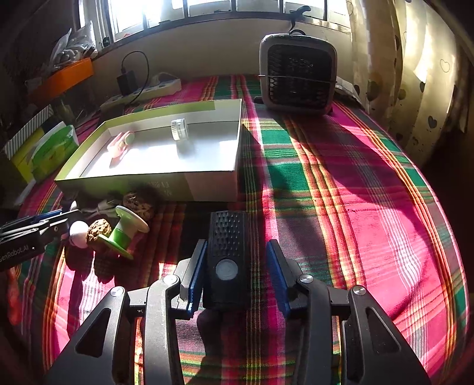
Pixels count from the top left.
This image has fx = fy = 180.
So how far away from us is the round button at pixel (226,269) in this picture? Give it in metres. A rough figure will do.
0.10 metres
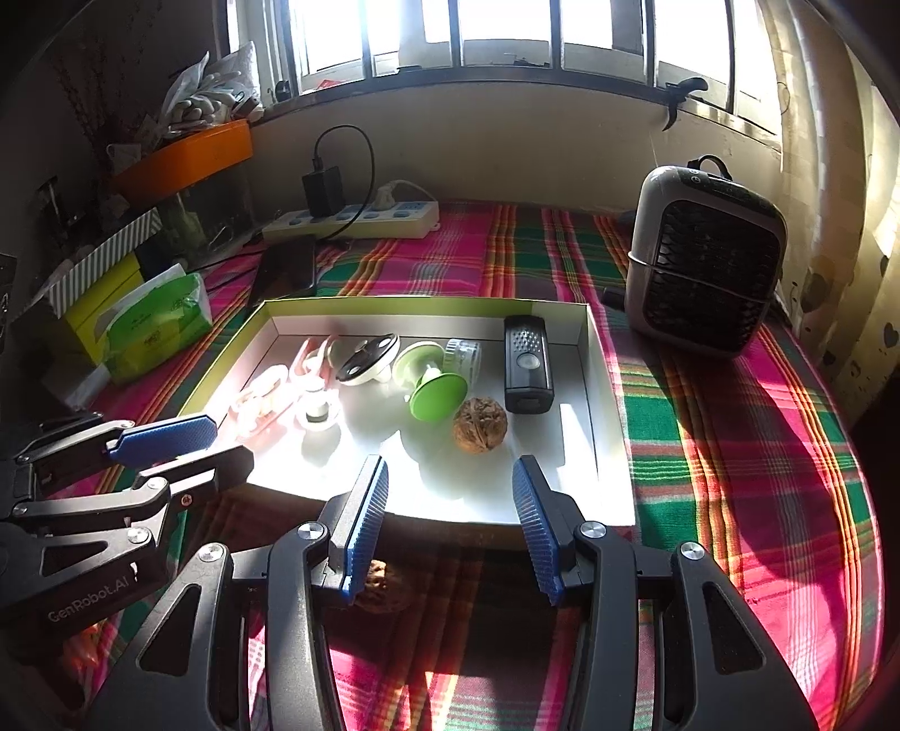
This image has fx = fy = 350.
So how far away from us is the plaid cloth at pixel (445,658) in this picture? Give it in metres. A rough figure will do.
0.11 metres
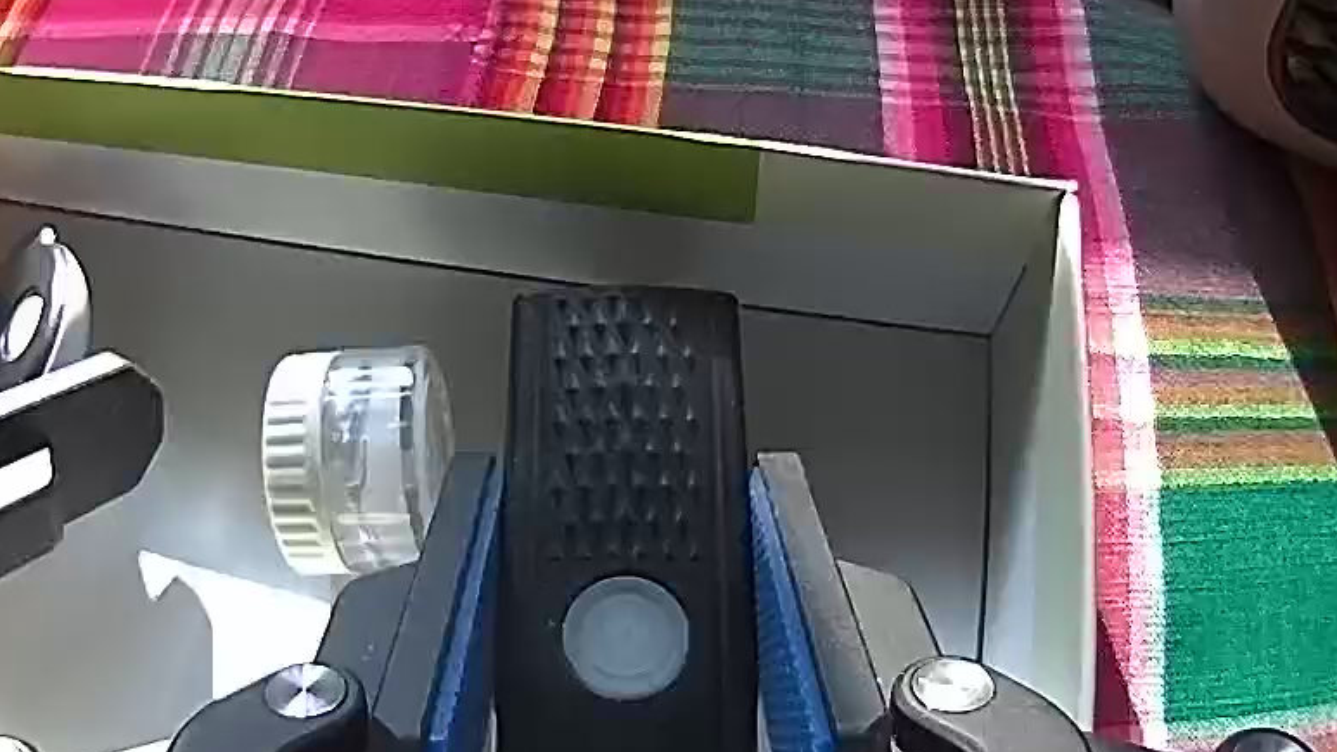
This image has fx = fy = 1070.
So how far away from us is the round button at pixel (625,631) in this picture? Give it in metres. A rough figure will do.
0.10 metres
